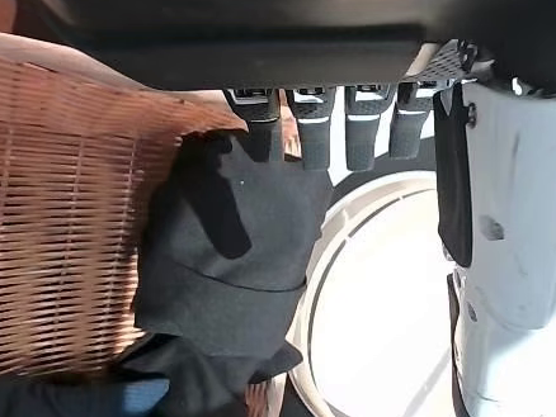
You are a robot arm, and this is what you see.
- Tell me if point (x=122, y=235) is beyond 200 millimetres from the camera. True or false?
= True.
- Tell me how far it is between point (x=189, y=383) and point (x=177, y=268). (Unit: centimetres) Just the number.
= 8.1
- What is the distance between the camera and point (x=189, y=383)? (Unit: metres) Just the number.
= 0.279
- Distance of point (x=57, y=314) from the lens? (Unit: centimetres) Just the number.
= 27.4
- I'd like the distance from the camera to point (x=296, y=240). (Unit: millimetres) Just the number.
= 249
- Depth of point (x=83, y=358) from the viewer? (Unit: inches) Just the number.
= 11.3
